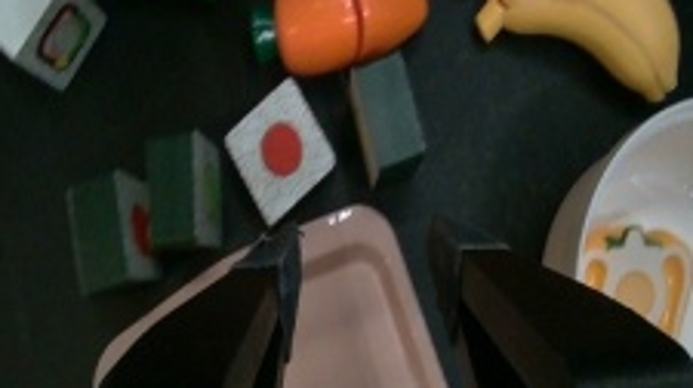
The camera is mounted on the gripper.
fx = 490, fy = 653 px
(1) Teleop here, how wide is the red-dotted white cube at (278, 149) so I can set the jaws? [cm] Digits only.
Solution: 4
